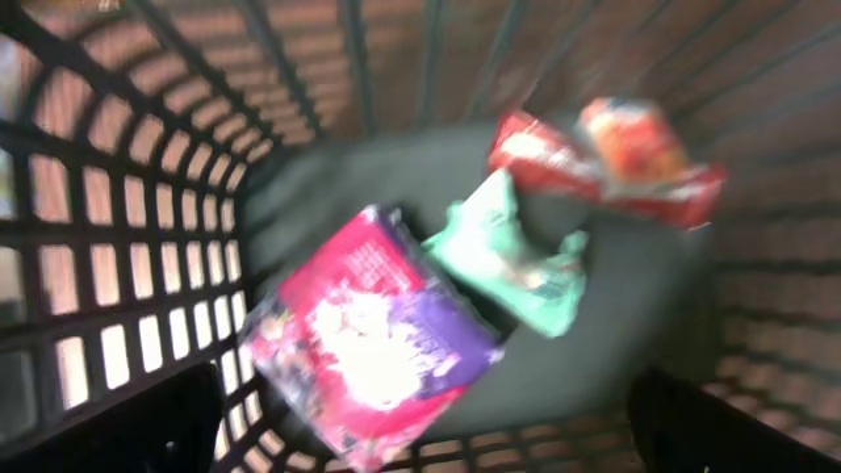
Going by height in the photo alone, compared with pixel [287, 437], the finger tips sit higher.
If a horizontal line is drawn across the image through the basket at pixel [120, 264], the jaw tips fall below it.
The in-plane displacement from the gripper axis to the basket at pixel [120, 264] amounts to 13.7 cm to the left and 2.3 cm down.
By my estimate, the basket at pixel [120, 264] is 19.2 cm from the camera.
